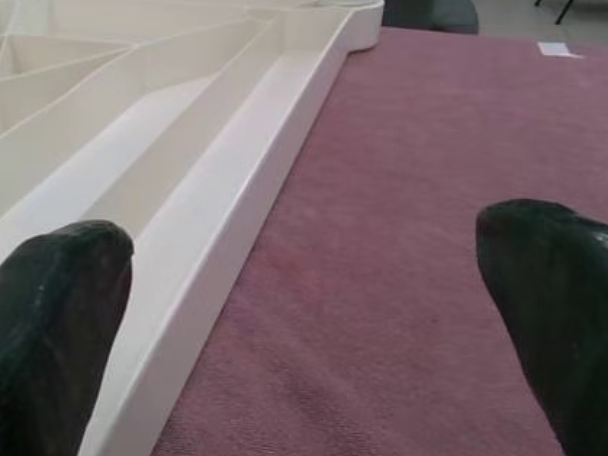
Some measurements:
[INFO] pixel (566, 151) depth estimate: 31.0 cm
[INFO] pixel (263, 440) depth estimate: 16.1 cm
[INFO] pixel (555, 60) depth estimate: 43.1 cm
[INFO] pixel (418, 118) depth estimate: 34.0 cm
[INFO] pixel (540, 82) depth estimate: 39.4 cm
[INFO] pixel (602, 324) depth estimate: 7.3 cm
